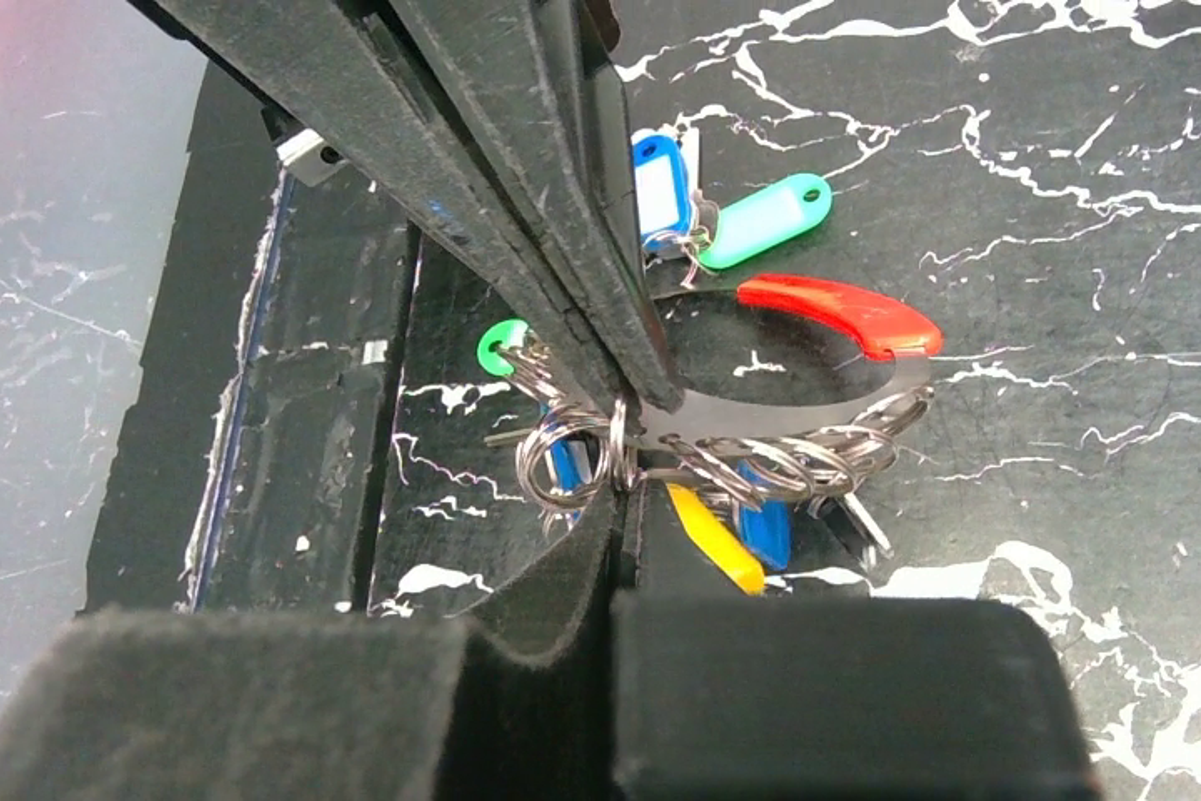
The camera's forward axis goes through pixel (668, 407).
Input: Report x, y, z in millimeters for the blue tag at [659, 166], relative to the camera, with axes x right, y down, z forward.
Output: (-3, -86, 257)
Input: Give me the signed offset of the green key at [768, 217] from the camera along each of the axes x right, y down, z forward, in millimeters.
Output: (33, -62, 237)
